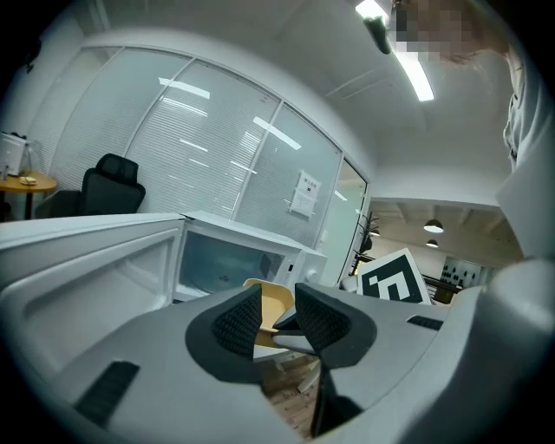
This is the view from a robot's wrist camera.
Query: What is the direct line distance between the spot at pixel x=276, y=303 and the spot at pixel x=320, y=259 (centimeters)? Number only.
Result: 19.8
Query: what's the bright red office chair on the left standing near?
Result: the office chair on the left is black, not red, and it's near a small round table.
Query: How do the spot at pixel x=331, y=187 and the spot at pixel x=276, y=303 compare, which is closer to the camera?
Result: spot at pixel x=276, y=303
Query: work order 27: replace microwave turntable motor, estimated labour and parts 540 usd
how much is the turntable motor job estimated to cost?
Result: it's estimated at 540 usd.
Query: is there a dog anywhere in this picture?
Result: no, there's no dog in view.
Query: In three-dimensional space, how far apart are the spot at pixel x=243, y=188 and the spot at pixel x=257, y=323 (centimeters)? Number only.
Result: 111.9
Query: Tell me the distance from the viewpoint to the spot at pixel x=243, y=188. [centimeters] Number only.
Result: 110.9
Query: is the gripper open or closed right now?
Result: it's at least partly open, with a gap showing between the two black fingers.
